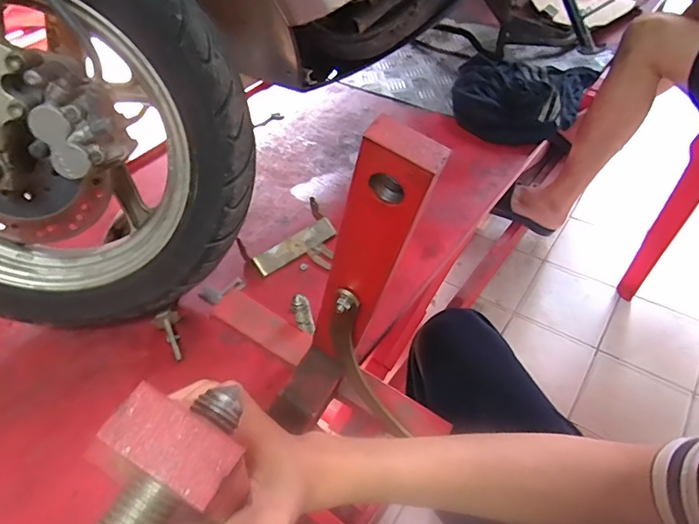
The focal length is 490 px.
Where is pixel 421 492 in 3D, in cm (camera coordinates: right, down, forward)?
(4.7, 14.9, 31.3)

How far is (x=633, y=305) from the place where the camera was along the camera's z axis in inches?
46.80

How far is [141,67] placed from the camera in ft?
1.614

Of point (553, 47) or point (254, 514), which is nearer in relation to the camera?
point (254, 514)

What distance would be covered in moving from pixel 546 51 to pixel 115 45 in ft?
3.051

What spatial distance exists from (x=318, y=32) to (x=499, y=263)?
81.3cm

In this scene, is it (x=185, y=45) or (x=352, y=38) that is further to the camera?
(x=352, y=38)

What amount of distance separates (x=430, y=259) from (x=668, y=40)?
72.3 cm

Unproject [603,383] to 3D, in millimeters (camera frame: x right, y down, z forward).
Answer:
(572, 274, 1070)

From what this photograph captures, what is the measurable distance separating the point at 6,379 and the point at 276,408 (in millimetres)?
385

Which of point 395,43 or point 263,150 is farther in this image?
point 263,150

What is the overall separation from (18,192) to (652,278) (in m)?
1.624

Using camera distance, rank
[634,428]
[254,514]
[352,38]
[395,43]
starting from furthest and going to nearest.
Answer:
[634,428] > [395,43] > [352,38] > [254,514]

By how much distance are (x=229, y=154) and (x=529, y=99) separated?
22.80 inches

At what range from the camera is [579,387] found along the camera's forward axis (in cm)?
107.6

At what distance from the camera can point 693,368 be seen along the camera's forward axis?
1.056 meters

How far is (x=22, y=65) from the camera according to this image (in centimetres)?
42.3

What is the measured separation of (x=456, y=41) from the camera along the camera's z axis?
3.745ft

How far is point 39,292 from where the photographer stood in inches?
23.44

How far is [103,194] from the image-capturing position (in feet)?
1.737

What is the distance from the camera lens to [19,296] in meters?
0.592

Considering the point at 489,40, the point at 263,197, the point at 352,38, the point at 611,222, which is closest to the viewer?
the point at 352,38

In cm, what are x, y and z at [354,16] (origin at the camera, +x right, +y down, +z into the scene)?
(0.6, -28.7, 56.7)
